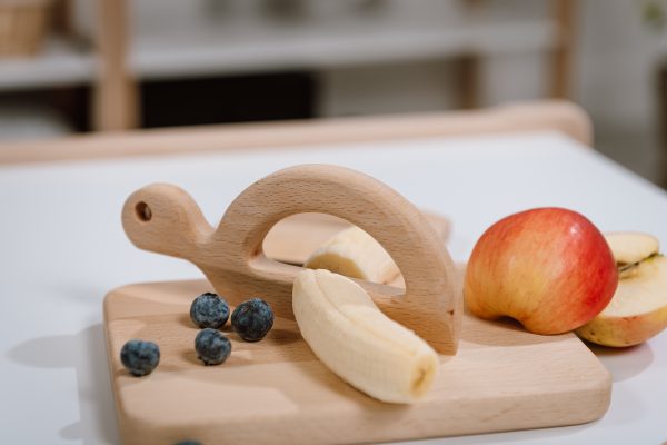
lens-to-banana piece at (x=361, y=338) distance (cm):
65.0
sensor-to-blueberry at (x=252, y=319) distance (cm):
70.2
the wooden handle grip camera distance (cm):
70.9
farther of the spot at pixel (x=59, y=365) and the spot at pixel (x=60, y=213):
spot at pixel (x=60, y=213)
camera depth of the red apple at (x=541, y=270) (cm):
70.4
